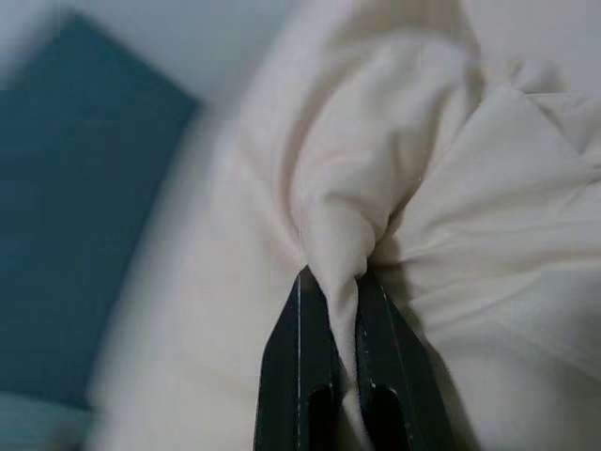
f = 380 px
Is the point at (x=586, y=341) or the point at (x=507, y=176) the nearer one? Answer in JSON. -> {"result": "point at (x=586, y=341)"}
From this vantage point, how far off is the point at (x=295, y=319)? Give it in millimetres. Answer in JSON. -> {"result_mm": 79}
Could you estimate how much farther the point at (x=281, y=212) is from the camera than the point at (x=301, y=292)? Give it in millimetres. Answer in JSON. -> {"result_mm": 47}
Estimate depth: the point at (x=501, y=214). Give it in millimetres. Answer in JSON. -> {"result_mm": 91}
